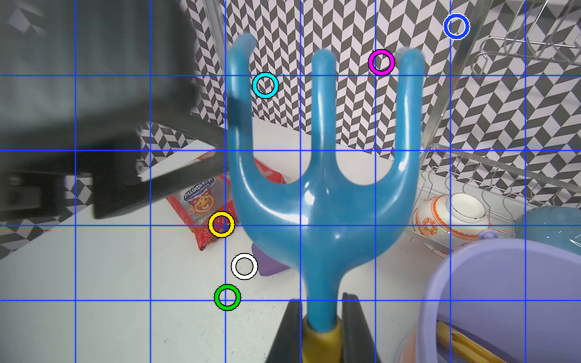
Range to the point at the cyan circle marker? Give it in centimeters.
64.4 cm, roughly.

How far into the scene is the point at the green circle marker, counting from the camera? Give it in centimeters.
About 31.6 cm from the camera.

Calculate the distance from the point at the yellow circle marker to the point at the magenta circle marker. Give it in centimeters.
It comes to 46.9 cm.

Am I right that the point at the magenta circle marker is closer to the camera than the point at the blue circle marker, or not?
no

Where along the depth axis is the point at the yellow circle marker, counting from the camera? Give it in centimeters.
About 38.4 cm from the camera.

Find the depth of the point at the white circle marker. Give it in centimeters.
Its depth is about 35.0 cm.

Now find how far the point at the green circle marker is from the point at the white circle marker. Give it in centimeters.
The distance is about 5.1 cm.

